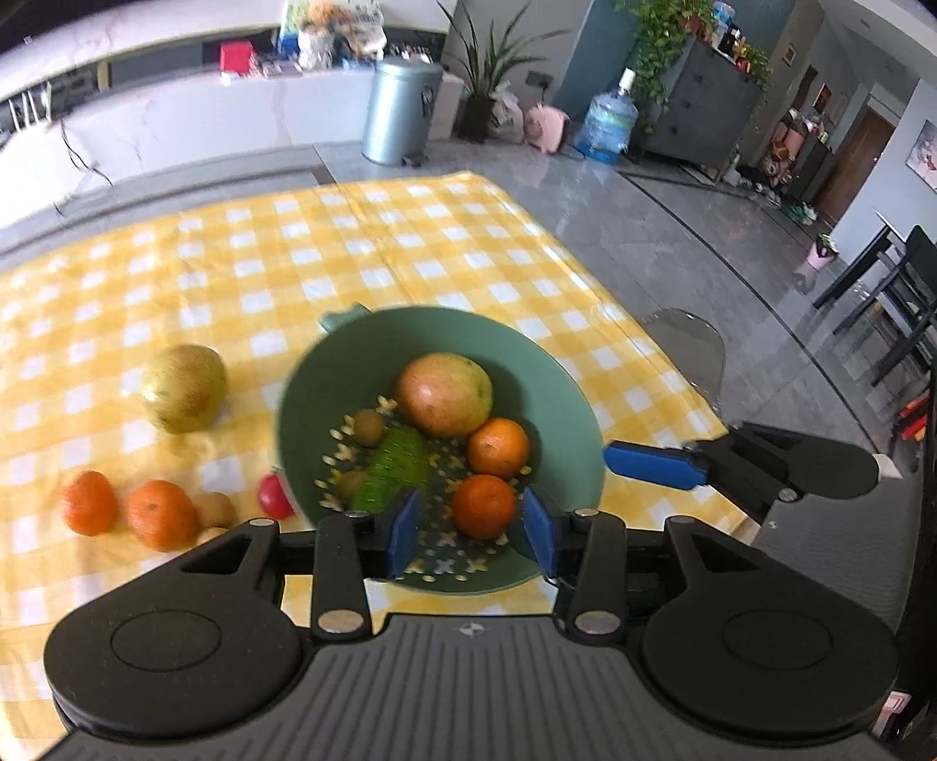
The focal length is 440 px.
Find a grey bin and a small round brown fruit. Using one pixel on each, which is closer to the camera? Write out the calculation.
Grey bin: at (404, 88), depth ≈ 121.5 cm
Small round brown fruit: at (369, 424), depth ≈ 29.6 cm
Depths: 29.6 < 121.5
Closer: small round brown fruit
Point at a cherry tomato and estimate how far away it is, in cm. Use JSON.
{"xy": [271, 495], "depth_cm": 24.9}
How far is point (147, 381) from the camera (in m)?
0.23
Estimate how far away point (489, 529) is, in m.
0.27
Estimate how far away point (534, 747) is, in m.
0.04
